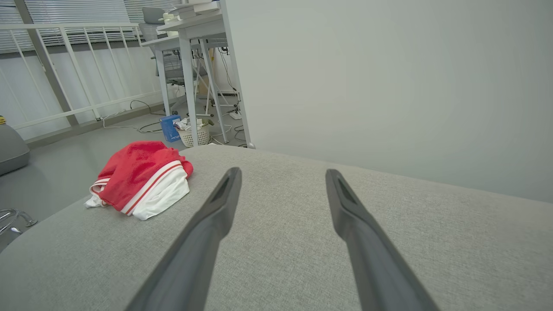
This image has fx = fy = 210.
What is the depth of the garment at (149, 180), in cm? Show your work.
Physical size ~ 17.1 cm
Opposite edges: (102, 169), (189, 189)
Apparent size = sqrt((189 - 102)**2 + (189 - 169)**2) = 89 px
Depth = focal length * physical size / apparent size = 210 * 17.1 / 89 = 40.3 cm
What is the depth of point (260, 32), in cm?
66.2
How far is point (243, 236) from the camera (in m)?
0.284
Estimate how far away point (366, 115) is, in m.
0.575
